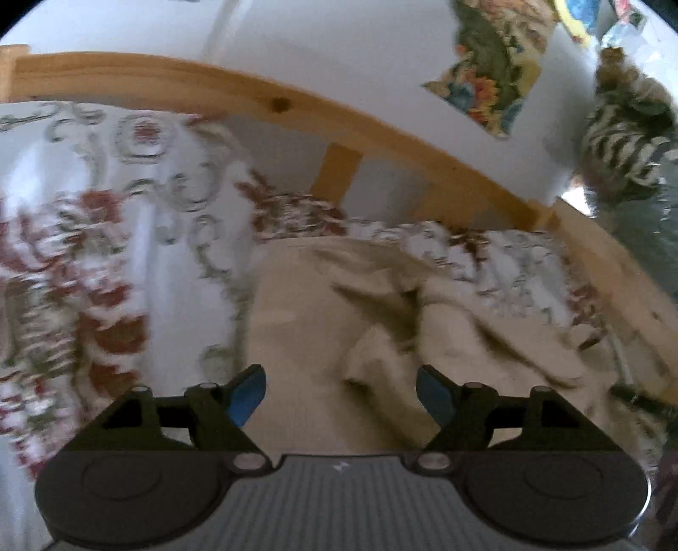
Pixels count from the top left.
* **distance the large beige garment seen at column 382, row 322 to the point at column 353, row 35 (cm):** 40.2
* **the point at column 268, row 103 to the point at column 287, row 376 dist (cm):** 30.9
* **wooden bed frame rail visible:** Yep.
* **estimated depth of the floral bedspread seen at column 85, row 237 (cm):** 15.9
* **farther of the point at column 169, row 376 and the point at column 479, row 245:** point at column 479, row 245
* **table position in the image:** Can't see any table.
